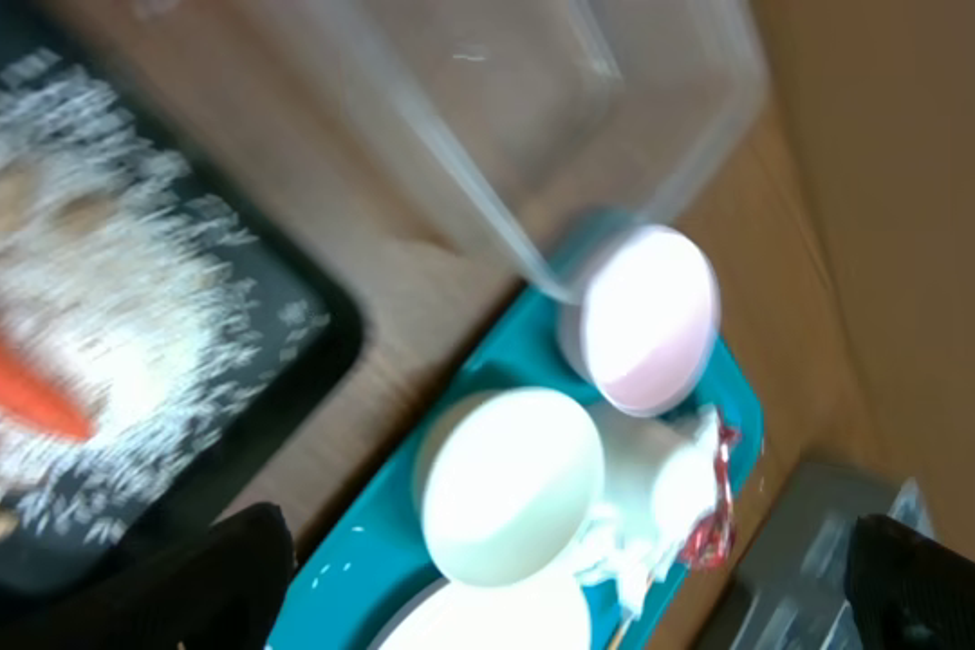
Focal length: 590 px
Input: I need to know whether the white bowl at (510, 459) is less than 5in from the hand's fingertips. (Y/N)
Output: N
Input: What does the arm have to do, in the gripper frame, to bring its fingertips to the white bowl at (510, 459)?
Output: It's 39mm left, 171mm down and 232mm forward.
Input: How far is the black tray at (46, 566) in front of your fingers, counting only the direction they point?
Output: Around 102mm to go.
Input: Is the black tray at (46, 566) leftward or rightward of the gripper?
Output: Left, I think.
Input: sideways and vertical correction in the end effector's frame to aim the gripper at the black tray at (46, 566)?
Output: Move 217mm left and 123mm down.
